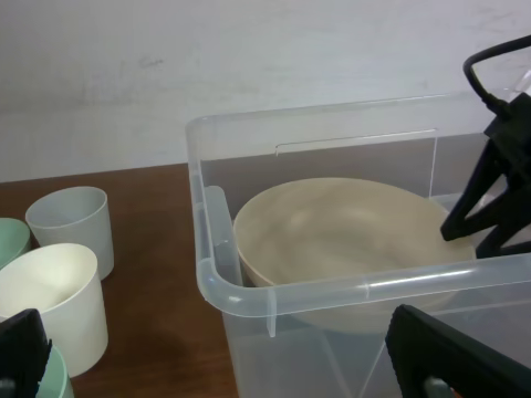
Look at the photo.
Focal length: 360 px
Imagine someone sliding the container located at x=401, y=143 over to the cup. Right or left, in the image? Left.
Advancing 190 mm: do the gripper fingertips stop short of the container located at x=401, y=143? Yes.
In the image, to move the container located at x=401, y=143 to the cup, is the direction down or up? Down.
With a forward move of 100 mm, do the fingertips end up short of where they'd be level with the cup? Yes.
